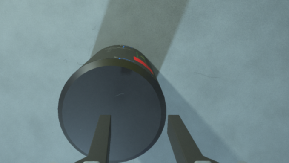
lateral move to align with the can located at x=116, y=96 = left 1.4 cm
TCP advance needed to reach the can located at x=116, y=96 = 2.6 cm
